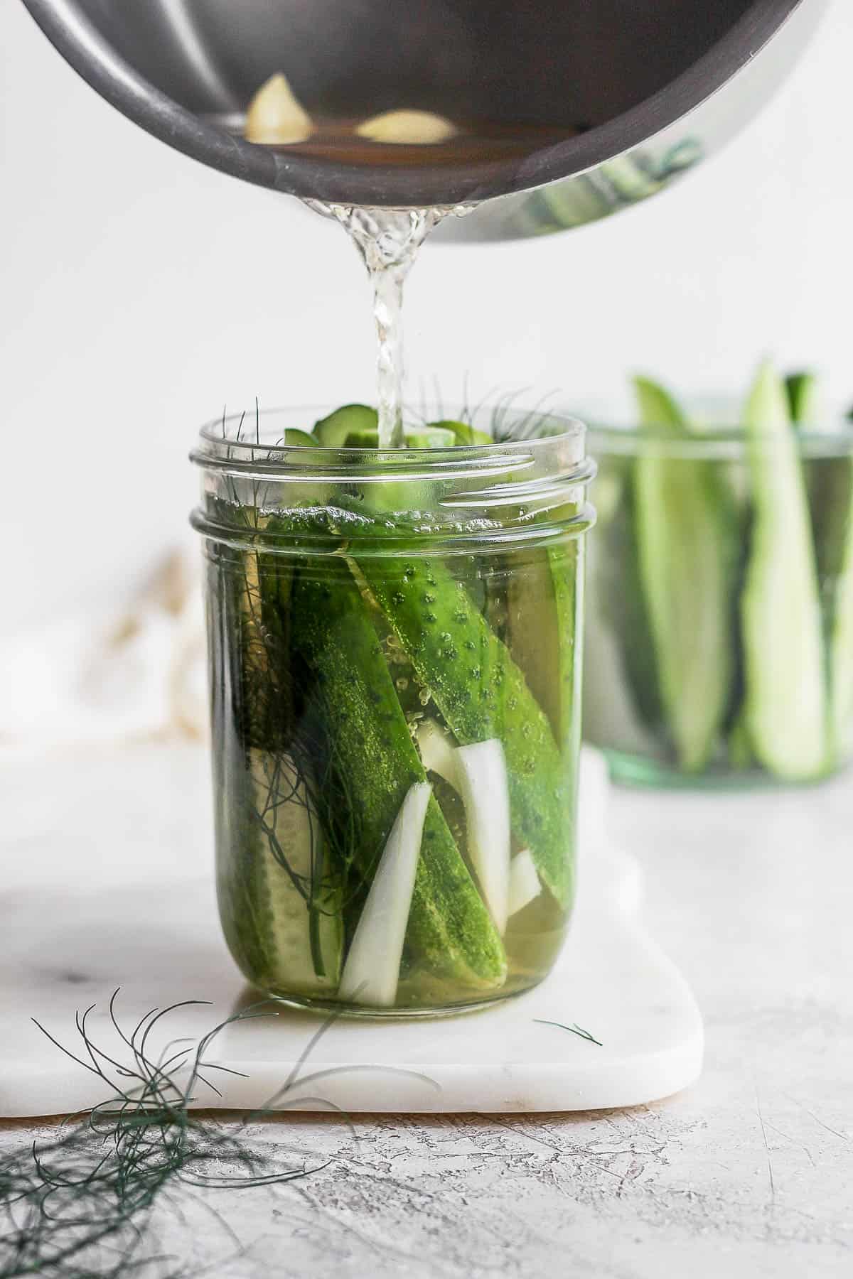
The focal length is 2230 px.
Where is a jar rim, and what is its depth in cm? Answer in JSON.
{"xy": [397, 465], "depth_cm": 45.4}
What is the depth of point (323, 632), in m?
0.460
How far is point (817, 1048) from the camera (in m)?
0.499
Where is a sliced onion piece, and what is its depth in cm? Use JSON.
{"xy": [387, 909], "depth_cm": 46.2}
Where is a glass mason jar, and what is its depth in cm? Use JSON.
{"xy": [393, 711], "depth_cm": 45.8}
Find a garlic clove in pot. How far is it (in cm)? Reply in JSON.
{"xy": [408, 128], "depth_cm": 47.7}
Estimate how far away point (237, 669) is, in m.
0.479
